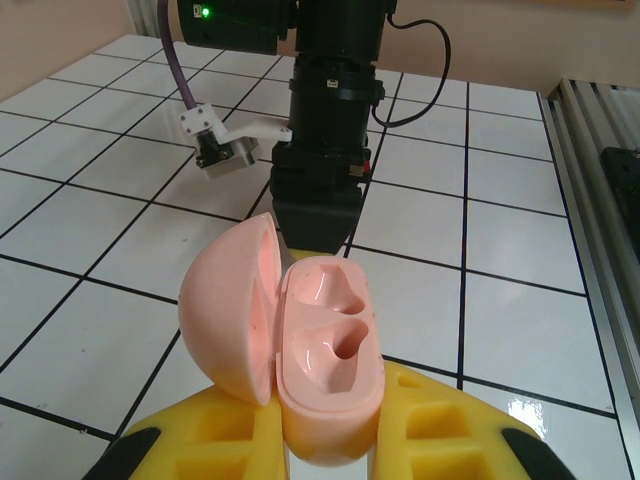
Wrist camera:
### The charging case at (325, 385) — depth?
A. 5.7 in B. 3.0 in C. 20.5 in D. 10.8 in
B. 3.0 in

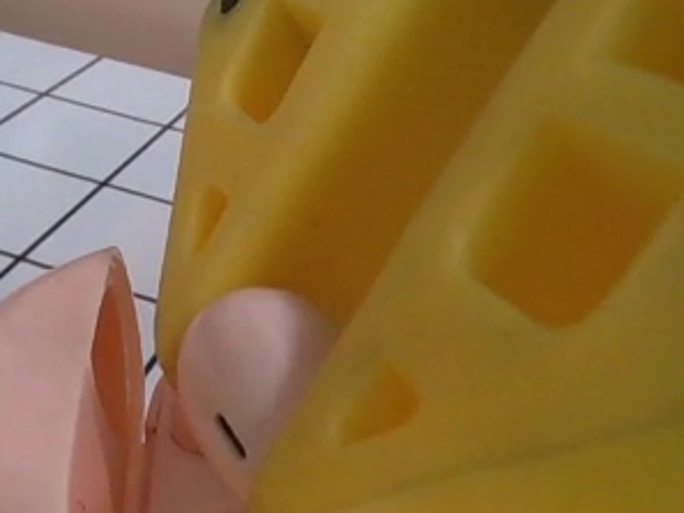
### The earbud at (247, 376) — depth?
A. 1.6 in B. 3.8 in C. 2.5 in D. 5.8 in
C. 2.5 in

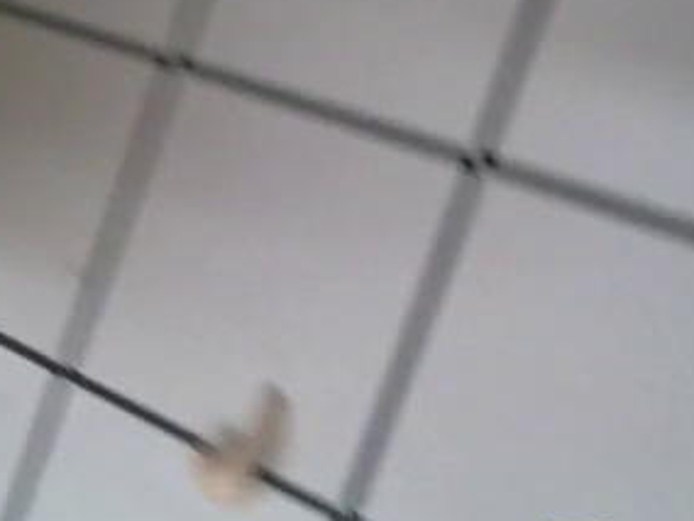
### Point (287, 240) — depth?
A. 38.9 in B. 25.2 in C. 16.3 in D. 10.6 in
D. 10.6 in

